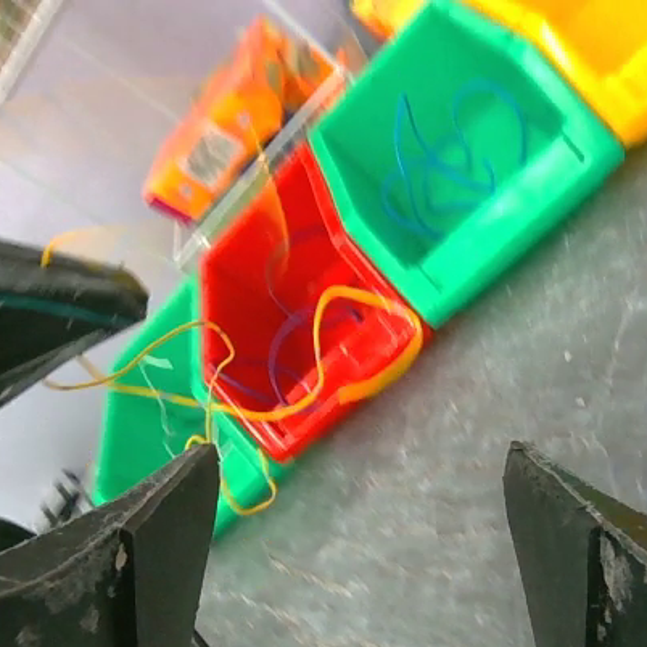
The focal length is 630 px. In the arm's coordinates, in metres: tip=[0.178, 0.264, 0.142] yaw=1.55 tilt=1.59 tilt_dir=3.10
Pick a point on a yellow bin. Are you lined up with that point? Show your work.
Yellow bin: at (641, 57)
Going straight down, the gripper lands at: (618, 608)
Offset right in the picture ≈ 0.098 m
Offset up in the picture ≈ 0.198 m
Picture right, in the arm's axes = (cos(yaw), sin(yaw)) = (cos(1.55), sin(1.55)) = (0.021, 1.000)
Picture up, in the arm's axes = (-sin(yaw), cos(yaw)) = (-1.000, 0.021)
Move = offset right × picture right + offset up × picture up = 0.098 × (0.021, 1.000) + 0.198 × (-1.000, 0.021) = (-0.196, 0.102) m
New position = tip + move = (0.178, 0.264) + (-0.196, 0.102) = (-0.018, 0.366) m
Distance to move = √((-0.196)² + 0.102²) = 0.221 m
Lined up (within 0.02 m)? 0.221 ≥ 0.02, so no
